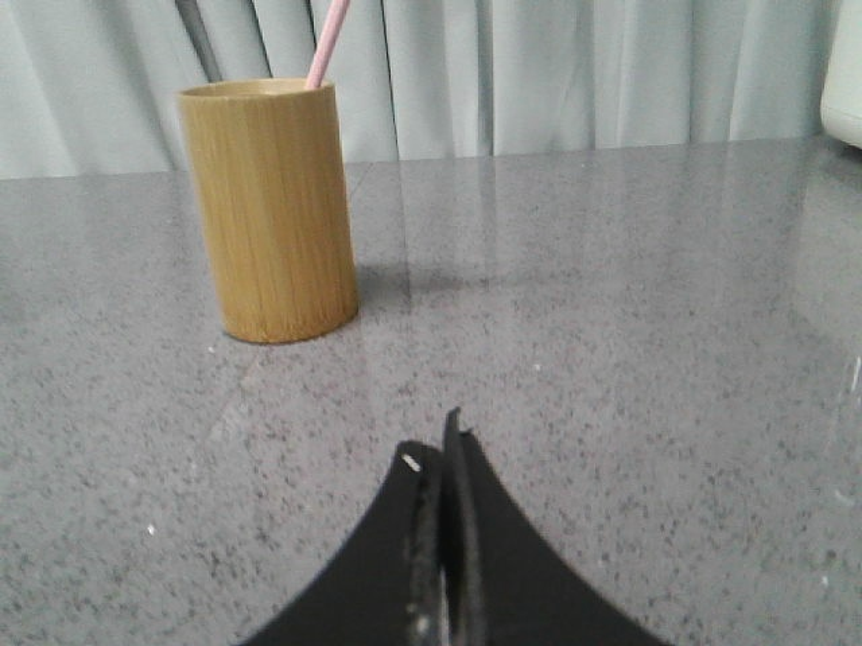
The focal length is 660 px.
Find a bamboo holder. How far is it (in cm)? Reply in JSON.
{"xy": [261, 137], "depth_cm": 31.9}
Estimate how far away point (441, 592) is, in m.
0.098
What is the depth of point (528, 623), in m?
0.063
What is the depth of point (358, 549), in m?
0.079
